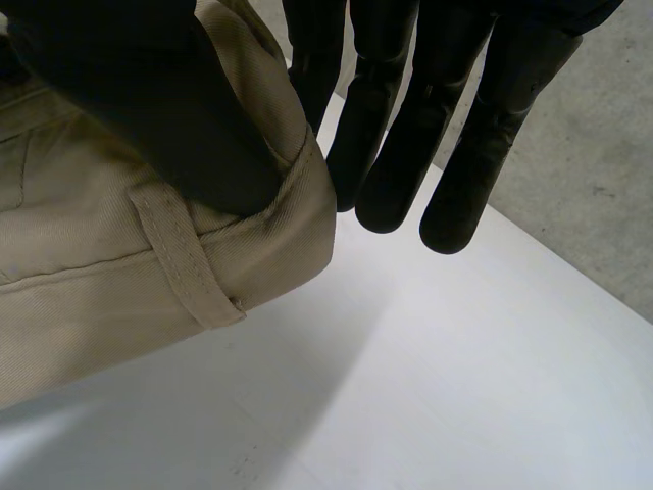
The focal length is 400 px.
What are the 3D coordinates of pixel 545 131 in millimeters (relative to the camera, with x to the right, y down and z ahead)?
(314, -156, 563)

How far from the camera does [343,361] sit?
241 millimetres

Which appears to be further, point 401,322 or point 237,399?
point 401,322

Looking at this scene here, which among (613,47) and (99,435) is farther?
(613,47)

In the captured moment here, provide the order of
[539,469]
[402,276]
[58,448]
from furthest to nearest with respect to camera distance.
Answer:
[402,276] → [539,469] → [58,448]

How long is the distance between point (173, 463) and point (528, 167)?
59.4cm

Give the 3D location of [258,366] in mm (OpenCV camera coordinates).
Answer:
(-34, 66, 212)

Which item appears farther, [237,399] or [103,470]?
[237,399]

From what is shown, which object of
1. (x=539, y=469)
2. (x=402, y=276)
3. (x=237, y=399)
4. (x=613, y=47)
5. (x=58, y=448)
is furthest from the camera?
(x=613, y=47)

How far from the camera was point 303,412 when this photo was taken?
0.670 feet

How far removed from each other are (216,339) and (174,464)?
0.07 meters

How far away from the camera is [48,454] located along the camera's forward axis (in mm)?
146

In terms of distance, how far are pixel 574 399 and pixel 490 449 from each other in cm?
13.5

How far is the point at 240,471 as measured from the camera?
0.17 m

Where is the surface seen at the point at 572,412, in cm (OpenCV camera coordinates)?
(19.6, 13.4, 31.2)

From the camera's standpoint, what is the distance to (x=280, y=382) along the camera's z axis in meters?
0.21

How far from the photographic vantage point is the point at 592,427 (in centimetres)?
31.0

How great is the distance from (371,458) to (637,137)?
1.820ft

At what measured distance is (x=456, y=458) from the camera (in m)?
0.23

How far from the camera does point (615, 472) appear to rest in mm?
284

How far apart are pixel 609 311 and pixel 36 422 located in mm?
628

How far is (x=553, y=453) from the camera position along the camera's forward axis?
0.873 ft

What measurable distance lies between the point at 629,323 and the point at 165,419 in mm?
609
